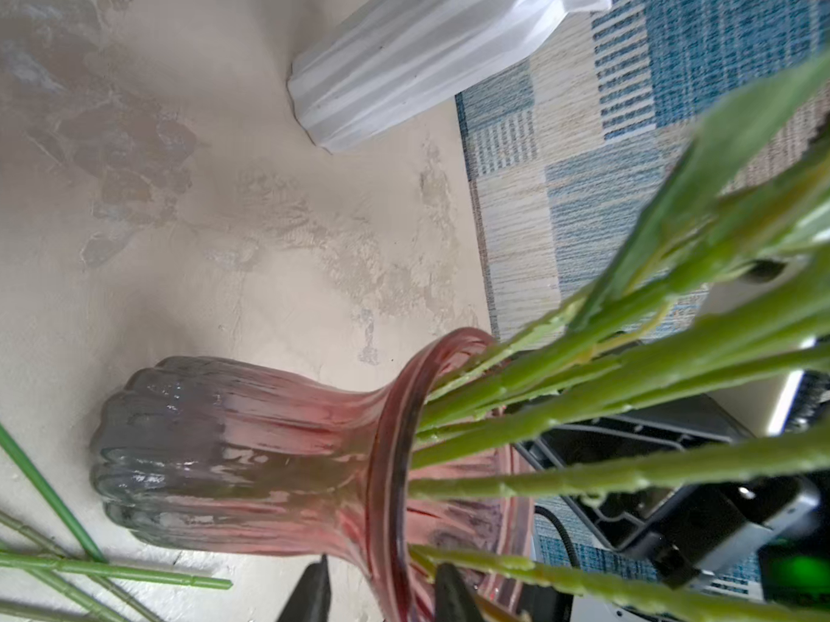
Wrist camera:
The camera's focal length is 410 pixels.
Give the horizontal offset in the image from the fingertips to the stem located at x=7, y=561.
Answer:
Roughly 179 millimetres to the left.
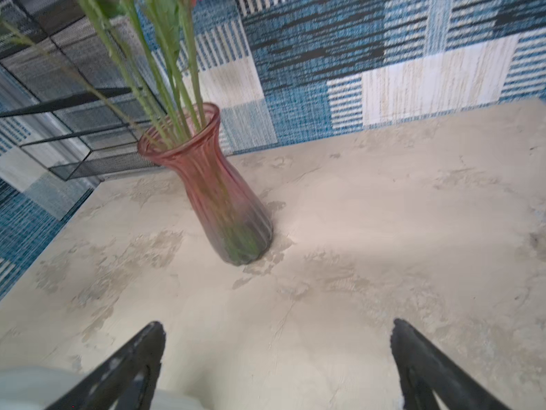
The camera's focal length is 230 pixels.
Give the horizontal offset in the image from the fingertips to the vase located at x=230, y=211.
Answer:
Roughly 69 millimetres to the left.
